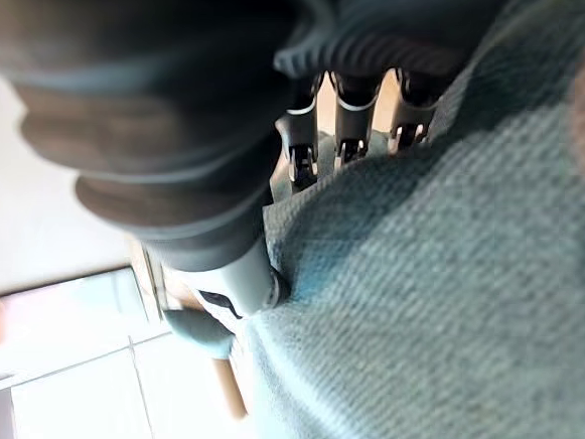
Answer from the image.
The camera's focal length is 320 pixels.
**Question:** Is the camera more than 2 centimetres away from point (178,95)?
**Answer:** Yes.

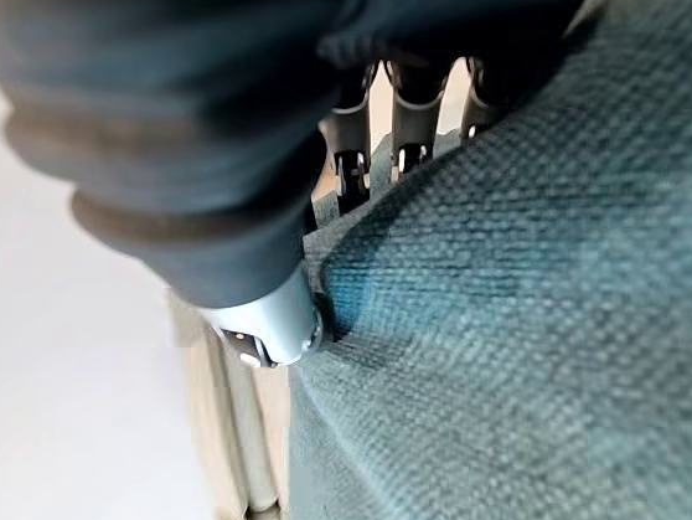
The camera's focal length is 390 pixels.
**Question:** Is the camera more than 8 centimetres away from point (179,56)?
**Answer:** No.

